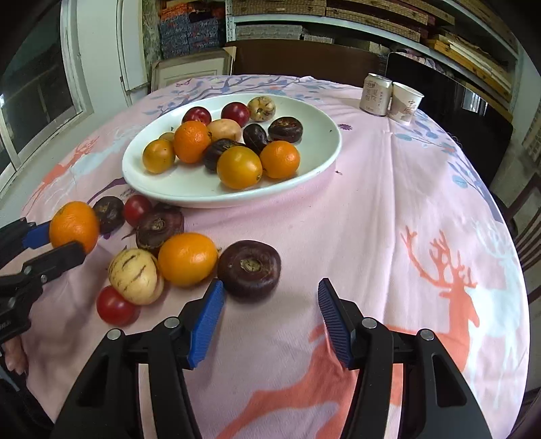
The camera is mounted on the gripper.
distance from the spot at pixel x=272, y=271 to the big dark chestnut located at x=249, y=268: 14 millimetres
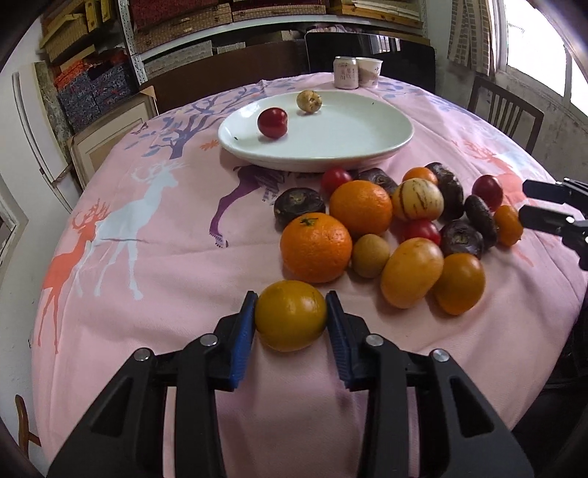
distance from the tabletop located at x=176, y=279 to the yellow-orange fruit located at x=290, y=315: 105 millimetres
